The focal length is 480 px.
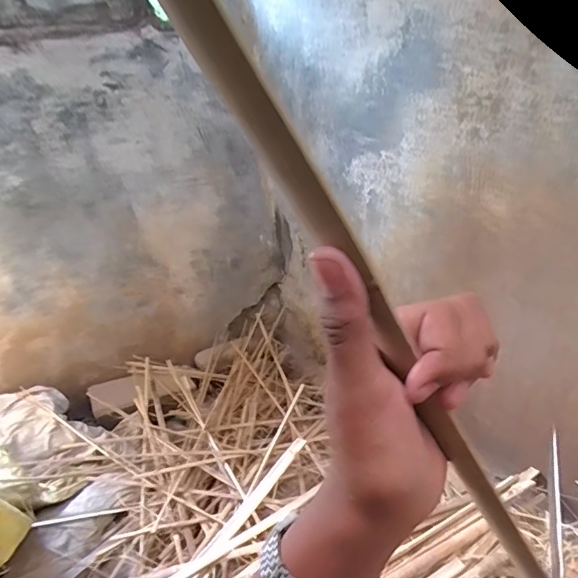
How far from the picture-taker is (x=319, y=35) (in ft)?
3.744

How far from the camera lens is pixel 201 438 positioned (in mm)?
1112

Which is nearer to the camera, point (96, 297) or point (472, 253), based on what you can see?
point (472, 253)

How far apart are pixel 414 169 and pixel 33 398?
109.4cm

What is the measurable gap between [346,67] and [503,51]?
0.387 meters

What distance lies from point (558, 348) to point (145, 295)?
113.0cm

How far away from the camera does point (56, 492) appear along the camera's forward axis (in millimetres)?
1034

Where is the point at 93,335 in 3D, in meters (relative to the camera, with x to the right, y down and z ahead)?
(-0.563, 0.143, 1.431)

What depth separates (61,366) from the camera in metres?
1.403

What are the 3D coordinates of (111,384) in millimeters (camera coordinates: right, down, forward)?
(-512, 285, 1407)

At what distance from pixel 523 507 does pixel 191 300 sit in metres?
1.112

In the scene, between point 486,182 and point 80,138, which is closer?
point 486,182

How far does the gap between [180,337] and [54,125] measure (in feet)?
2.181

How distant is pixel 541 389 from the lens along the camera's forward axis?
872mm

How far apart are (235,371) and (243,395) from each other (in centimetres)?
7.4

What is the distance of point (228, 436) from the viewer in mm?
1144

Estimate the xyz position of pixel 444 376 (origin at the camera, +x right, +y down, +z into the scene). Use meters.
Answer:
(0.068, 0.038, 0.201)

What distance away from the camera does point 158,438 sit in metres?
1.094

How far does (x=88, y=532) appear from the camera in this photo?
966 mm

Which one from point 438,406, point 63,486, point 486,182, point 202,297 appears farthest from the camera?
point 202,297

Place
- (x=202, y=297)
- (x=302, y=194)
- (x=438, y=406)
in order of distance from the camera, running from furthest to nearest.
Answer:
1. (x=202, y=297)
2. (x=438, y=406)
3. (x=302, y=194)

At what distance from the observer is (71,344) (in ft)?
4.595

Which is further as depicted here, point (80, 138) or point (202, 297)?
point (202, 297)
